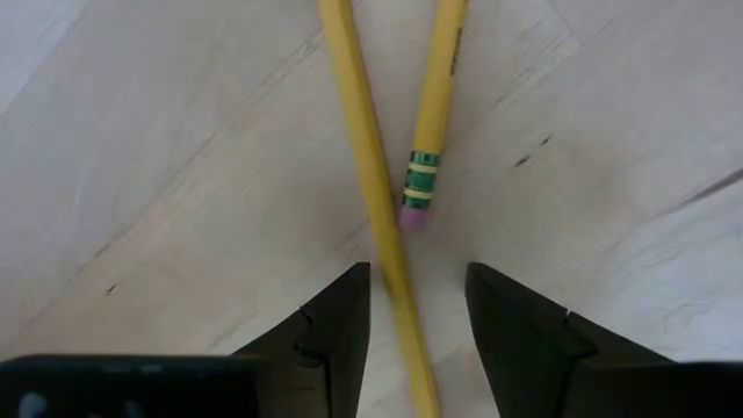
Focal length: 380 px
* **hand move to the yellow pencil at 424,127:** 0 cm to the right, 4 cm up and 0 cm back
